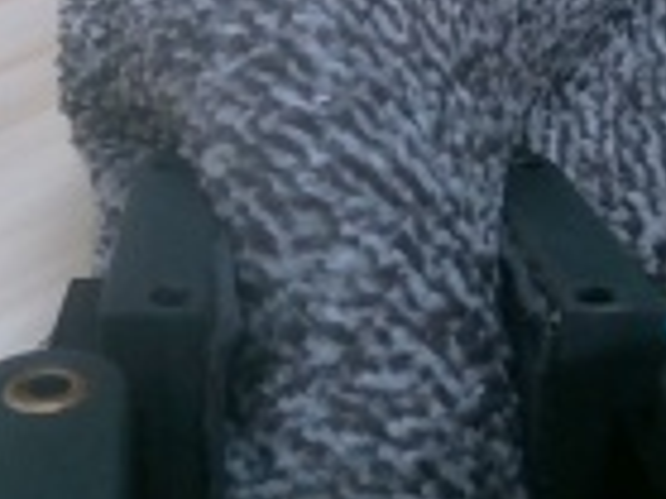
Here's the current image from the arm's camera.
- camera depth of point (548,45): 10.1 centimeters
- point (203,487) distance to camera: 7.4 centimeters
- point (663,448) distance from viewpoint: 7.0 centimeters
